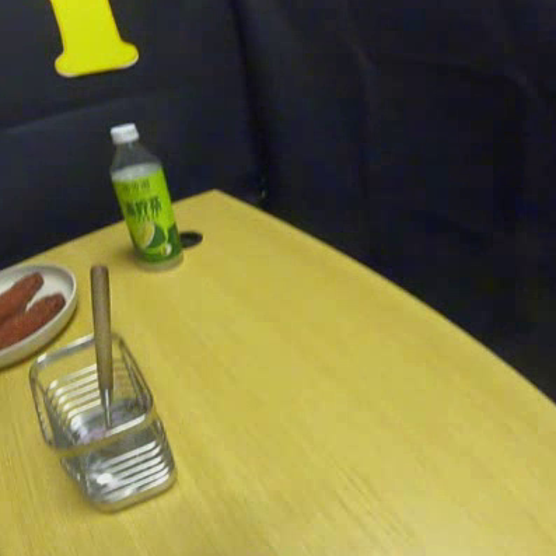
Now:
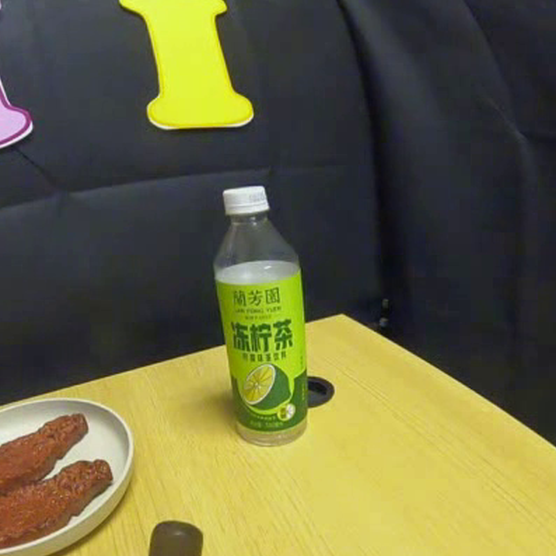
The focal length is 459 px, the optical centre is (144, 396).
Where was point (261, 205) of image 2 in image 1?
[134, 135]
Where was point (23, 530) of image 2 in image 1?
[17, 338]
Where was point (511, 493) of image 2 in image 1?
[312, 286]
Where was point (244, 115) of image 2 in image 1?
[131, 58]
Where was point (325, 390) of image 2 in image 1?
[196, 238]
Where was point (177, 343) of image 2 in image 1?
[93, 221]
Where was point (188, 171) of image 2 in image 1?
[92, 102]
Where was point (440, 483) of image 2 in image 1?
[263, 284]
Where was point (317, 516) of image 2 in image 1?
[188, 305]
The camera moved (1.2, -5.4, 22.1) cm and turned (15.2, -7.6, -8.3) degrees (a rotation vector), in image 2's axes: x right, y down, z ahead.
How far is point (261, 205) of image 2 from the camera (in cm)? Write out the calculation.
Match in image 1: (134, 135)
Lens distortion: too large to triangulate
Estimated depth ~ 25.5 cm
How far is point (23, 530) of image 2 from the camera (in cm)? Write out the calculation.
Match in image 1: (17, 338)
Lens distortion: too large to triangulate
Estimated depth ~ 28.2 cm
